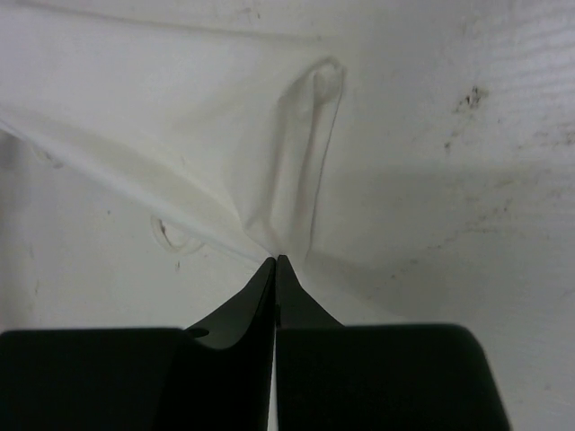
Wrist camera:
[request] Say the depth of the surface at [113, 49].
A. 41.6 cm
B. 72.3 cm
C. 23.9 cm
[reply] C
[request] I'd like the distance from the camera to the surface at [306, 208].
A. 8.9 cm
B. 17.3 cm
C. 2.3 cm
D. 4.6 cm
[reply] B
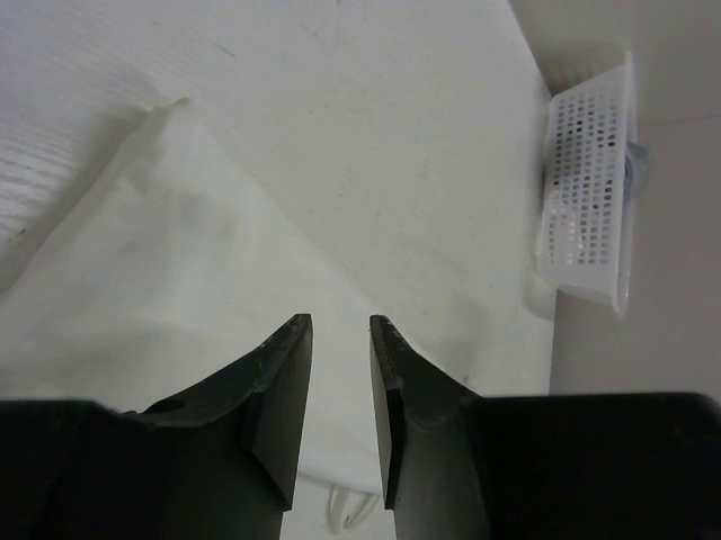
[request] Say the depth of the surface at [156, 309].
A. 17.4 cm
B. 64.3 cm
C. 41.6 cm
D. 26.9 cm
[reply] A
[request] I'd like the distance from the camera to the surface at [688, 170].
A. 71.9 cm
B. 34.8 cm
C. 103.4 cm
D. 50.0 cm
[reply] A
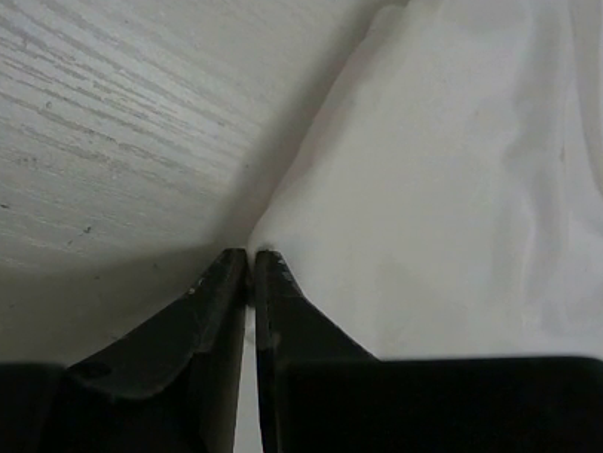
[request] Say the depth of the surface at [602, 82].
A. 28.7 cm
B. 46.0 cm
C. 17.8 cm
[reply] A
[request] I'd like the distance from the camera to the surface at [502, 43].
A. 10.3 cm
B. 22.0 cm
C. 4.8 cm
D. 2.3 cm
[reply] B
